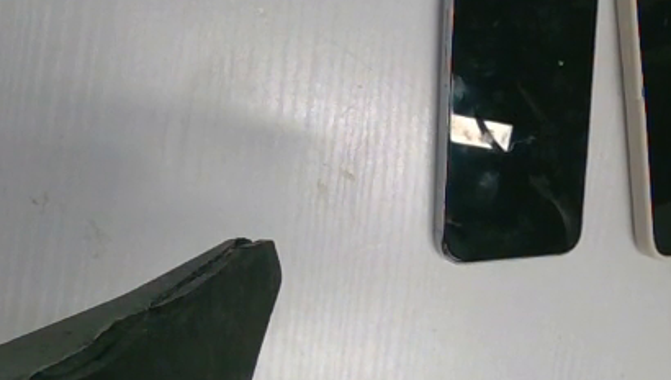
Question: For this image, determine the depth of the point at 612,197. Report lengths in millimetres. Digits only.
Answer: 316

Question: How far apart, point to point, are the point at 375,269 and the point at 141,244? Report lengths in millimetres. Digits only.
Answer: 86

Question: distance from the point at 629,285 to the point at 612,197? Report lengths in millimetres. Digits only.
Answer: 46

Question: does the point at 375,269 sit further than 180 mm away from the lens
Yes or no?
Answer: Yes.

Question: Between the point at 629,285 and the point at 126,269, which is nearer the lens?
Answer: point at 126,269

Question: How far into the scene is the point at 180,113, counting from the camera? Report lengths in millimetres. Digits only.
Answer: 258

